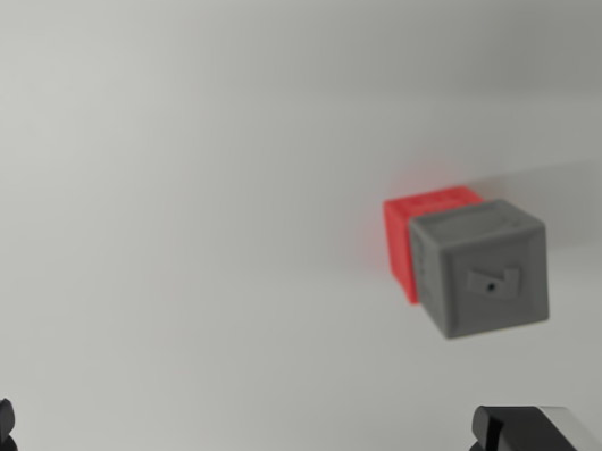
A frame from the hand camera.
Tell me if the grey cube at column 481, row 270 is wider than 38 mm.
yes

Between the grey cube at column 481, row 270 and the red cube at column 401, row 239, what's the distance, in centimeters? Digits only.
6.8

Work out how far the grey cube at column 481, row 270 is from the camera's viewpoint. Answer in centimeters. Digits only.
30.0

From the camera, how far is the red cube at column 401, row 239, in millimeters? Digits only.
360

